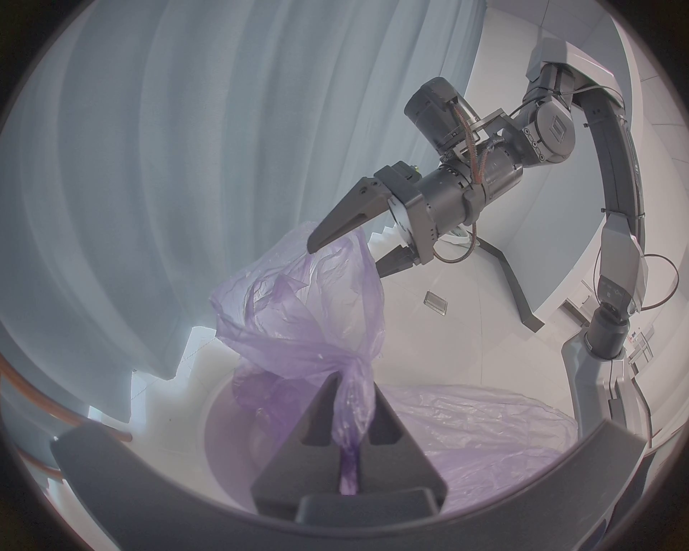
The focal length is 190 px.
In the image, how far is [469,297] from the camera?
0.946 m

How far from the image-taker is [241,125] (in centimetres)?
27.1

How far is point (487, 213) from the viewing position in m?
1.613

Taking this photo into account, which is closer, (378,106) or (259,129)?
(259,129)

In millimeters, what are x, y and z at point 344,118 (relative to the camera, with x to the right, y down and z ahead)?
(0, -429, 412)

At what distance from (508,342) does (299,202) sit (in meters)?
1.120

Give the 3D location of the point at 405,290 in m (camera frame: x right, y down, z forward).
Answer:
(0.288, 0.070, 0.850)

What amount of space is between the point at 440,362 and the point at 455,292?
518 millimetres

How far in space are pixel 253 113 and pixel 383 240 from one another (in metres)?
1.026

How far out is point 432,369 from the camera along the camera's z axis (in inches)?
21.54

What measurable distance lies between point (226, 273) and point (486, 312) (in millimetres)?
1184

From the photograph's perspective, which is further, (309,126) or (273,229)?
(273,229)

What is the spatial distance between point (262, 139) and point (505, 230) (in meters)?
2.285

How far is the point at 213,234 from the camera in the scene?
280mm

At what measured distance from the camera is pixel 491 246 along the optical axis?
172.0 cm

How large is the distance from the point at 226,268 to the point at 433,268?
109.2 centimetres

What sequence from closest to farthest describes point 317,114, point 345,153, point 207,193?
point 207,193
point 317,114
point 345,153

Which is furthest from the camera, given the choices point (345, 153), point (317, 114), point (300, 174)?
point (345, 153)

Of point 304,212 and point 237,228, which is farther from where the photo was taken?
point 304,212

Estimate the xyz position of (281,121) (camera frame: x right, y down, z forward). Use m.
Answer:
(-0.132, -0.328, 0.310)

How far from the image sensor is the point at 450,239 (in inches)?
60.28

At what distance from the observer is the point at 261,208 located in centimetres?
44.5

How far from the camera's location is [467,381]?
52.7cm
